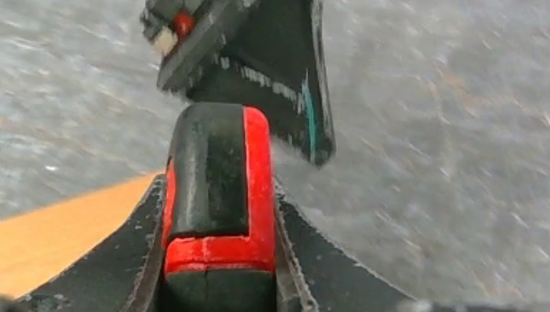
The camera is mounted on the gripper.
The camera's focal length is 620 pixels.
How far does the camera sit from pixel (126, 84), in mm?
about 560 mm
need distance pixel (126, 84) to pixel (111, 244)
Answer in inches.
about 19.1 in
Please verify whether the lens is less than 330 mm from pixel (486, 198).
no
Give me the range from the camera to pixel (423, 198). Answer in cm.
about 47.6 cm
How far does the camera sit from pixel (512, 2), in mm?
about 537 mm
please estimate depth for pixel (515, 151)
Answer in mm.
about 481 mm
